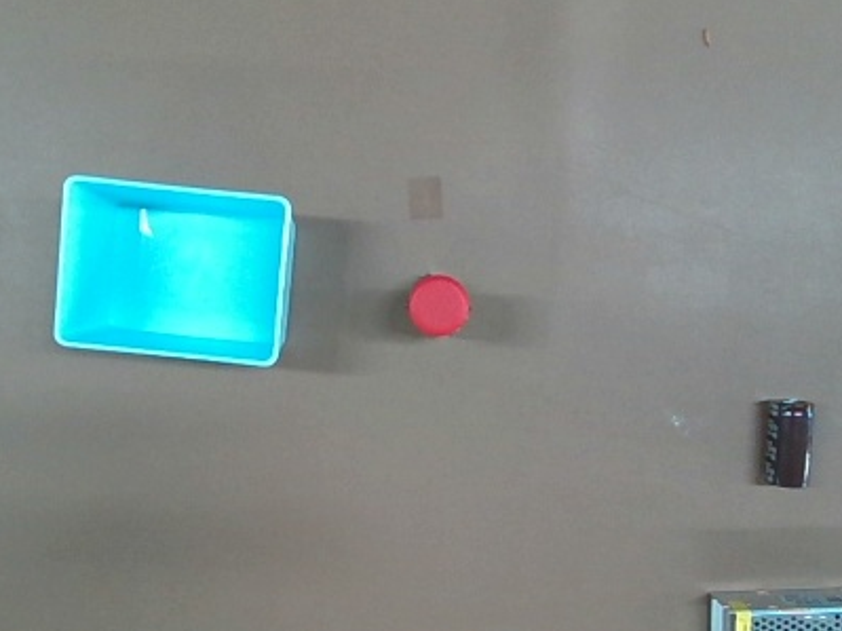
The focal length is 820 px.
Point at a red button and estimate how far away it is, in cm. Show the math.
Position in the image: (439, 300)
Endpoints: (439, 275), (439, 336)
Apparent span = 336 − 275 = 61 px
Real span ≈ 3.9 cm
Distance = focal length × real span ÷ apparent span = 820 × 3.9 ÷ 61 = 52.4 cm
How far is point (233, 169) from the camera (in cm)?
58.4
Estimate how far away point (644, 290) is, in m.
0.60
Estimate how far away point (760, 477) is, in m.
0.61
